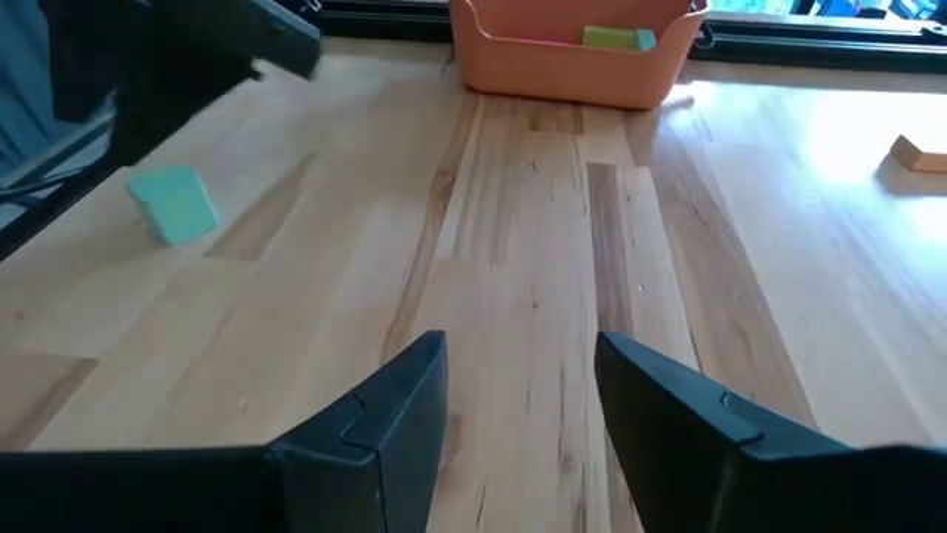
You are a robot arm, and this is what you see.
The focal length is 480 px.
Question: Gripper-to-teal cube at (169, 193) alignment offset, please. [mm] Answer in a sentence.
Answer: The move is 175 millimetres to the left and 4 millimetres up.

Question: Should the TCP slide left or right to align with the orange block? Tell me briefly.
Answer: right

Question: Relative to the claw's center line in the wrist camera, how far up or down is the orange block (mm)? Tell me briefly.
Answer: Looks like 11 millimetres up.

